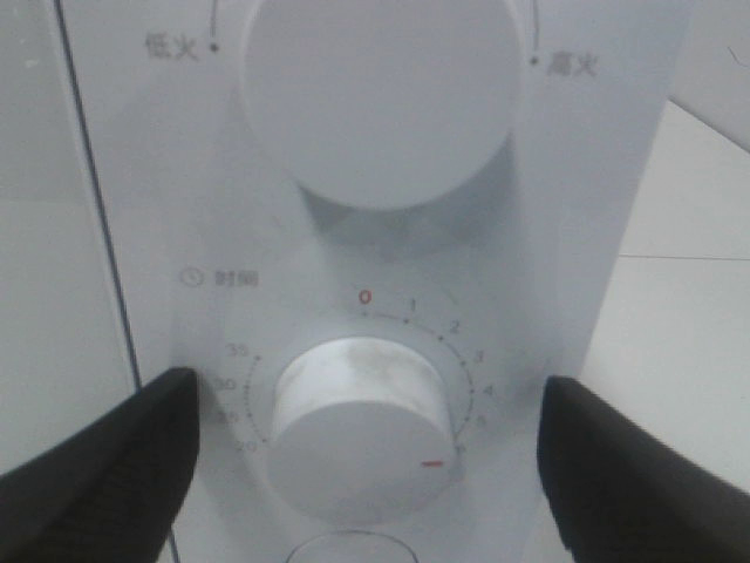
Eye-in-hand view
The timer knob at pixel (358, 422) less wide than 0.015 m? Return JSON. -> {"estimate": false}
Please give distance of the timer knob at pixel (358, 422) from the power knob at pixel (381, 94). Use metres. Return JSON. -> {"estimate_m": 0.058}
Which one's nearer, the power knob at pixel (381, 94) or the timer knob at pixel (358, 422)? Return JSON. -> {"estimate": "power knob"}
